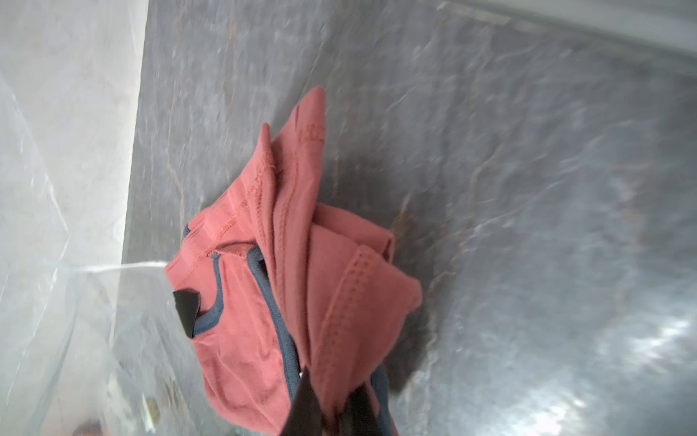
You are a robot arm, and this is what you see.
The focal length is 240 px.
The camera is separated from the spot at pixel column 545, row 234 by 0.108 m.
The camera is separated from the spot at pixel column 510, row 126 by 0.112 m.
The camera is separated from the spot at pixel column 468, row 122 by 0.120 m.
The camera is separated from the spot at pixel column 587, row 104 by 0.097 m.
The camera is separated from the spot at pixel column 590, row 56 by 0.096 m.
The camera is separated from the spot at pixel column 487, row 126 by 0.116 m.
